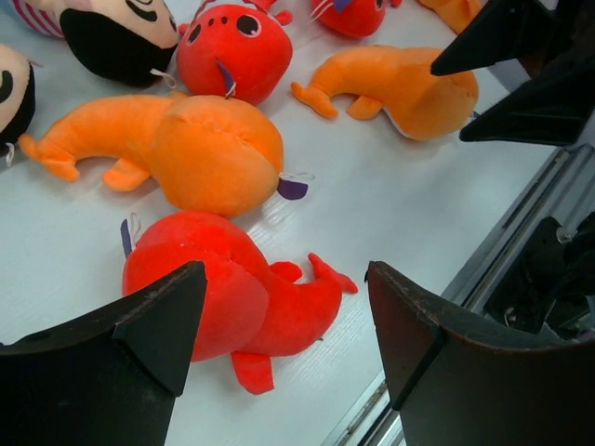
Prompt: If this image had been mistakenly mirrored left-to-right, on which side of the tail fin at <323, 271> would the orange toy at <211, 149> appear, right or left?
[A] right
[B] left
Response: [A]

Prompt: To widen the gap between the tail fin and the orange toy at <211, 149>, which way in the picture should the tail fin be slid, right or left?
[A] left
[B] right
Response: [B]

